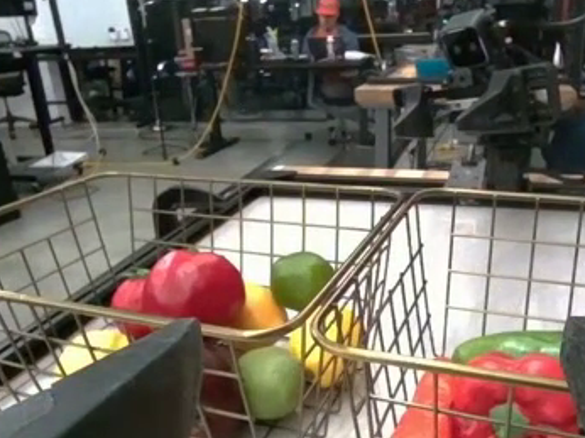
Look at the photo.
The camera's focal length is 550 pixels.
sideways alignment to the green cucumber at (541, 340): Right: 13.0 cm.
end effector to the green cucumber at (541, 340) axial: 22.7 cm.
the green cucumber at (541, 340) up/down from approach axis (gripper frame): Down: 12.6 cm.
